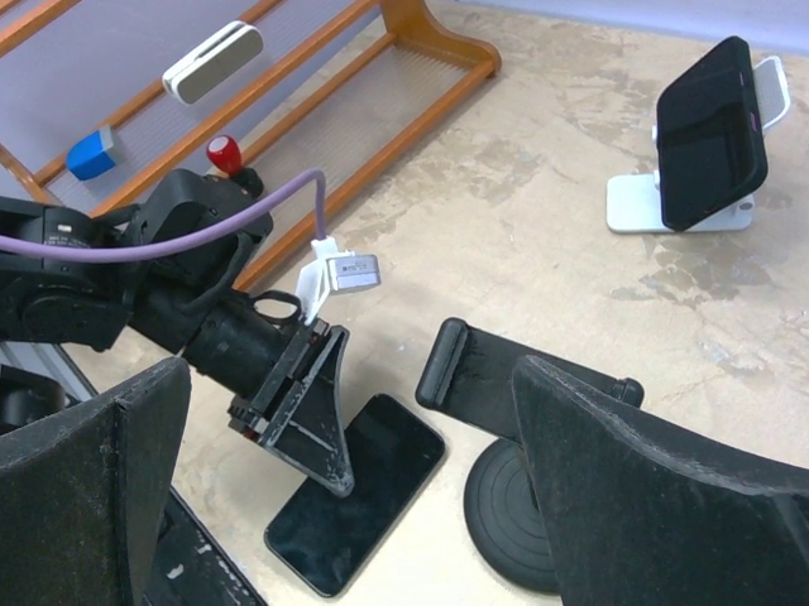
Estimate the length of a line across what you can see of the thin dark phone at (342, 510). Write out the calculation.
Actual span: about 15.0 cm
Opposite edges: (294, 571), (418, 417)
Span in pixels = sqrt((418 - 294)^2 + (571 - 417)^2) = 198 px
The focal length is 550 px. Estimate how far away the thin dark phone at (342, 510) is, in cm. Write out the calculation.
Distance = focal length * actual span / span in pixels = 550 * 15.0 / 198 = 41.7 cm
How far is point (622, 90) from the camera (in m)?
0.583
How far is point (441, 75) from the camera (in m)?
0.680
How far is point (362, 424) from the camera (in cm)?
45.9
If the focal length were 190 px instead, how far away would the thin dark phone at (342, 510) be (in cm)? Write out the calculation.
Distance = focal length * actual span / span in pixels = 190 * 15.0 / 198 = 14.4 cm
